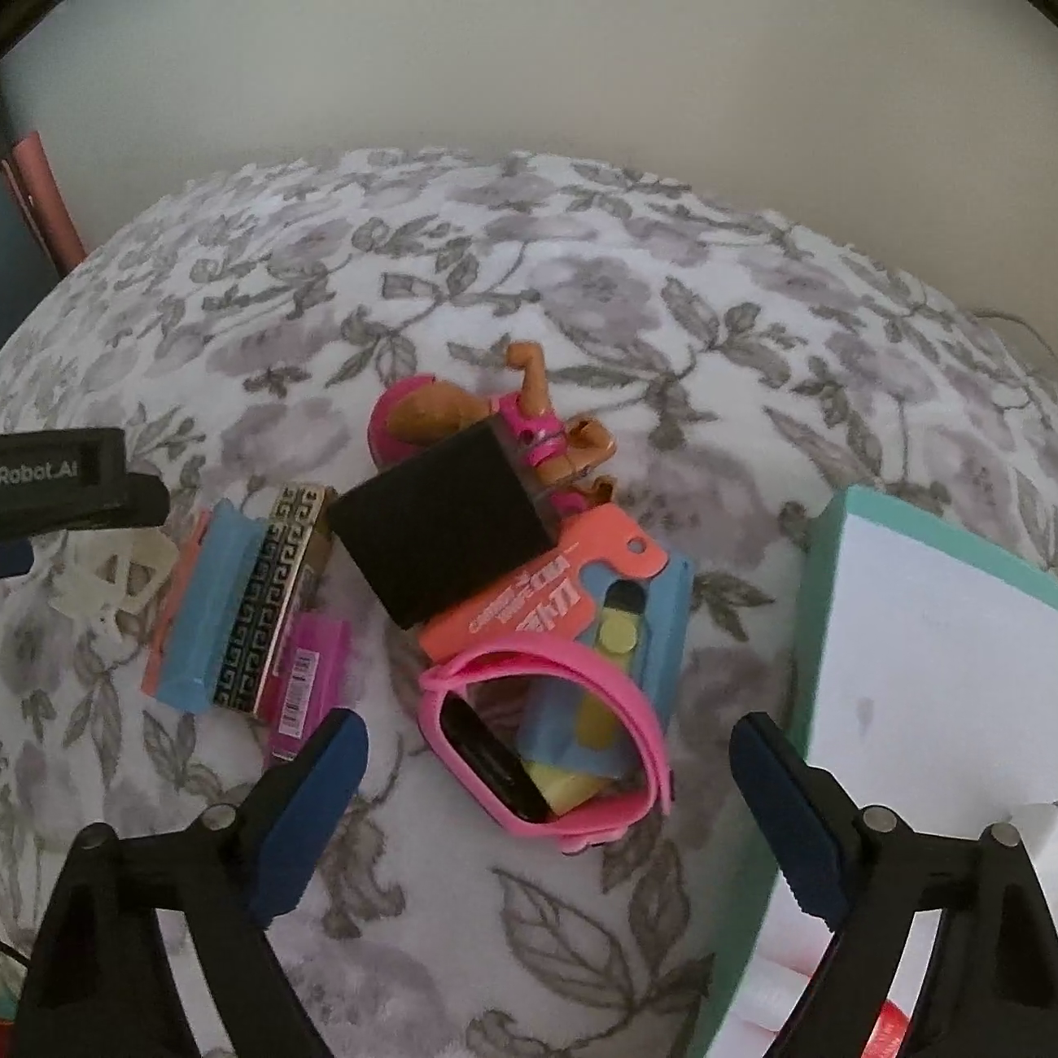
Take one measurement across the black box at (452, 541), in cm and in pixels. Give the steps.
Actual size ≈ 3.9 cm
Opposite edges: (407, 459), (481, 592)
Apparent size = √((481 − 407)² + (592 − 459)²) = 152 px
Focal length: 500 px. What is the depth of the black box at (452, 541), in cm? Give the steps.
Depth = focal length × actual size / apparent size = 500 × 3.9 / 152 = 12.8 cm
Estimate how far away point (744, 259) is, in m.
0.235
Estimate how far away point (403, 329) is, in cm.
20.6
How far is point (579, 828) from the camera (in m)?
0.113
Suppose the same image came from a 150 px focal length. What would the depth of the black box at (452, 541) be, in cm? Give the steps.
Depth = focal length × actual size / apparent size = 150 × 3.9 / 152 = 3.8 cm
